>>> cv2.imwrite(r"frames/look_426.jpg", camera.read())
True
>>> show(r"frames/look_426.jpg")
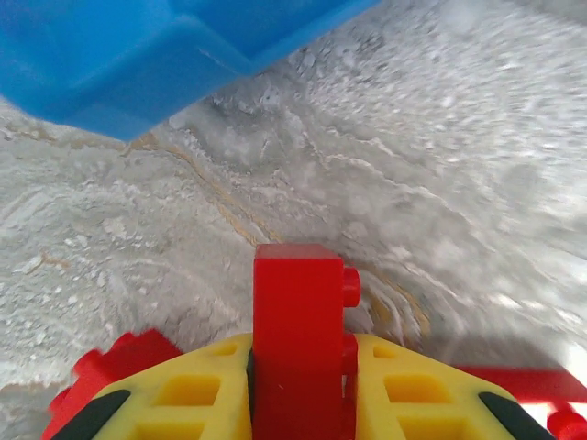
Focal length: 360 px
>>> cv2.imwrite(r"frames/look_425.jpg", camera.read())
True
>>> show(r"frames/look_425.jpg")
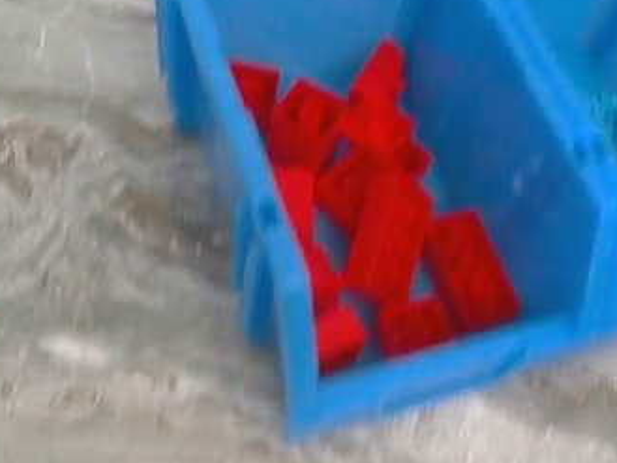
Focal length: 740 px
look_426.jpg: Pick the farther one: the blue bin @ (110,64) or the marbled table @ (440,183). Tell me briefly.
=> The marbled table, by depth.
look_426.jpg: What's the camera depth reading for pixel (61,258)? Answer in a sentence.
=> I'd say 5.5 in.
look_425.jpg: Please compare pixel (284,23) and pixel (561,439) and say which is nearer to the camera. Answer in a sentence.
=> I'd say pixel (561,439).
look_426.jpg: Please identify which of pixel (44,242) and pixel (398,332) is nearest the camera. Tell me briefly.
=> Pixel (398,332), by the look of it.
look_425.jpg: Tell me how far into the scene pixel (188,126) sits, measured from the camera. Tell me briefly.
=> Approximately 16.9 in.
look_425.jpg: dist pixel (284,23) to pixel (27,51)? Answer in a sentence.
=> That's roughly 6.0 in.
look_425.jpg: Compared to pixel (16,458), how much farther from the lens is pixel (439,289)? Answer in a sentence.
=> It's 2.3 in farther away.
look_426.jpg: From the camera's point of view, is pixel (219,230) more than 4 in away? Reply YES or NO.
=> YES
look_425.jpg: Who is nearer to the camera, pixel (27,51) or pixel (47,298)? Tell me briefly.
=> Should be pixel (47,298).
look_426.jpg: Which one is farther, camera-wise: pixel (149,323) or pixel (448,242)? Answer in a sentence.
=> Pixel (149,323) is the more distant one.
